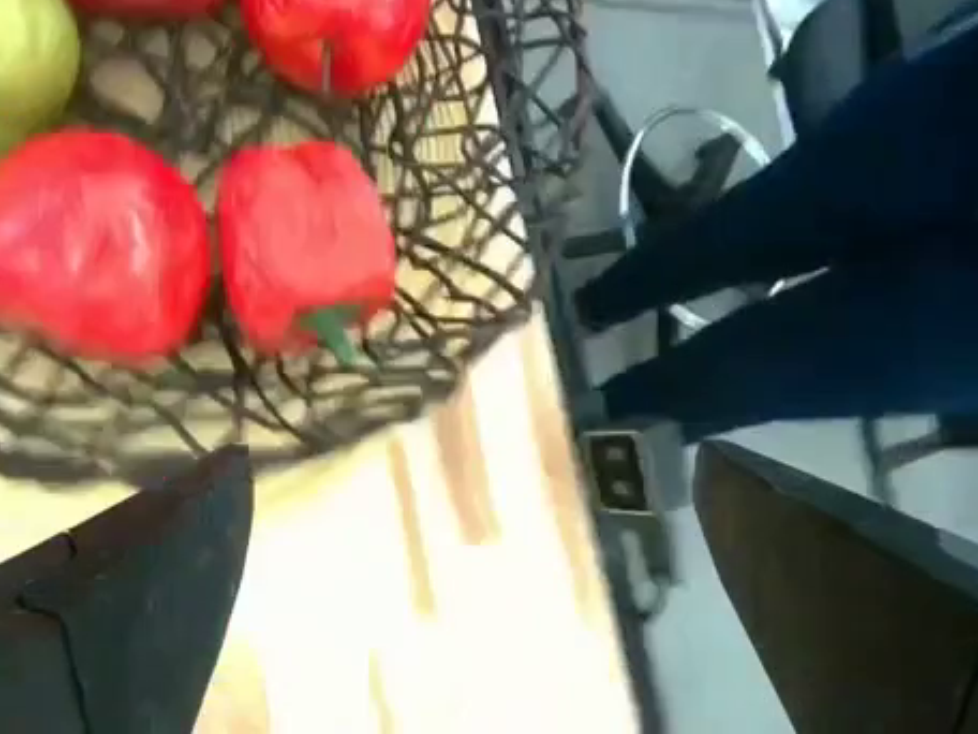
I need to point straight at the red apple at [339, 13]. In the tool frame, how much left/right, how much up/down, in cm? Left 3.8 centimeters, up 8.9 centimeters.
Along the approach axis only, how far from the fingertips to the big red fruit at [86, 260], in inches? 5.0 inches.
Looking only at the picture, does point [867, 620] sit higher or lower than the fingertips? Lower.
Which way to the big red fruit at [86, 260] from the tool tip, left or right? Left.
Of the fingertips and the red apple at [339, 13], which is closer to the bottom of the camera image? The fingertips.
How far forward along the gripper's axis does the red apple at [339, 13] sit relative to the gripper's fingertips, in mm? 206 millimeters.
